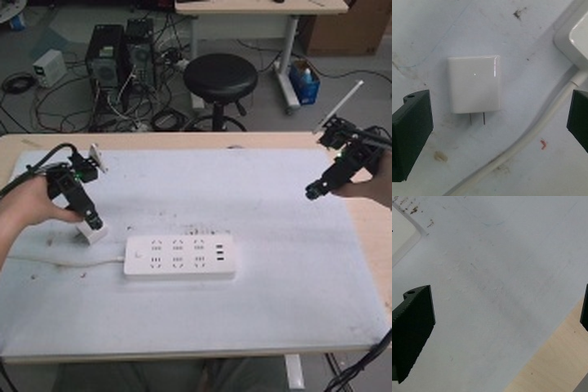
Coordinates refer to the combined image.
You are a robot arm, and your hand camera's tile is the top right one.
need width of the small white plug adapter near (x=474, y=84)
(Unit: centimeters) Answer: I'd put it at 4.3 centimetres.
please estimate depth for the small white plug adapter near (x=474, y=84)
(Unit: centimeters) Answer: Roughly 14.9 centimetres.
